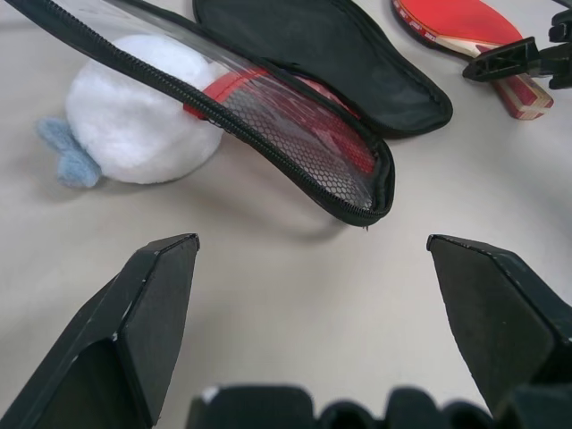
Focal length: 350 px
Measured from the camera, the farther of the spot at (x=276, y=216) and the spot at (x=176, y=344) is the spot at (x=276, y=216).
